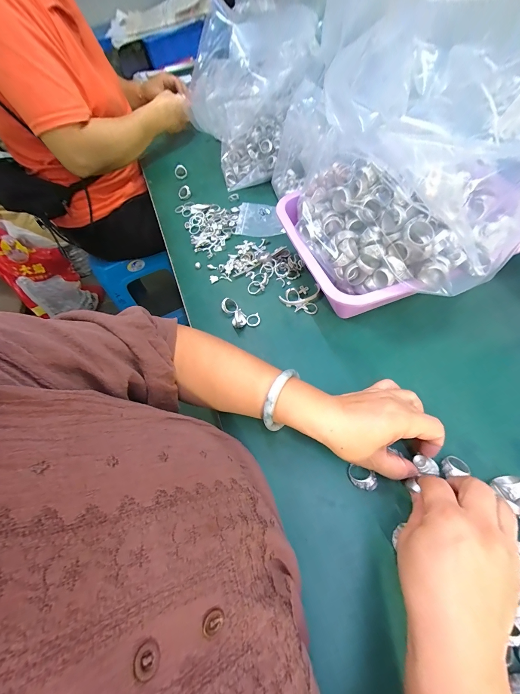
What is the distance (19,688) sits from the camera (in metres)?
0.104

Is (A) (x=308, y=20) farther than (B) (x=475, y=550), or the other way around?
(A) (x=308, y=20)

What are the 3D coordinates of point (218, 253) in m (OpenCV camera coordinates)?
(-0.073, -0.163, 0.466)

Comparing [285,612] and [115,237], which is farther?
[115,237]

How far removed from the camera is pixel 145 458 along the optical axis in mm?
176

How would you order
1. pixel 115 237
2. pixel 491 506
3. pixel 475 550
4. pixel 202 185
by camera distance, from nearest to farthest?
pixel 475 550 → pixel 491 506 → pixel 202 185 → pixel 115 237

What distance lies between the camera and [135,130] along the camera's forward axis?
570mm

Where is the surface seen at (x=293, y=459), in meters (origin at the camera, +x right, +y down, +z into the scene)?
(0.038, 0.126, 0.303)

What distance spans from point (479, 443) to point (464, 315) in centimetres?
18.0

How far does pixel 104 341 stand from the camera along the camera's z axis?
0.220 meters

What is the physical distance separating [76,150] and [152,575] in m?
0.663

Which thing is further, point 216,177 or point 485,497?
point 216,177

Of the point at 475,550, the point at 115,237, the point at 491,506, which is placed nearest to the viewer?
the point at 475,550

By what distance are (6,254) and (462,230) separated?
1532 mm

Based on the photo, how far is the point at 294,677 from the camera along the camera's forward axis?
162mm

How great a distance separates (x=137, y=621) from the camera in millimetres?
135

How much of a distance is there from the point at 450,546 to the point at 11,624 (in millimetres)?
240

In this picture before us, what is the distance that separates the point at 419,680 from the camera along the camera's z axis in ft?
0.528

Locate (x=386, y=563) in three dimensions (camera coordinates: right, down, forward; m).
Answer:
(0.118, 0.202, 0.250)

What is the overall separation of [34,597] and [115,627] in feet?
0.134

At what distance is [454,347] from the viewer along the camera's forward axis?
1.176 ft

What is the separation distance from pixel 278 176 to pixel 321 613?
24.88 inches

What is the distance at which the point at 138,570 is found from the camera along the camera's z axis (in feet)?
0.470
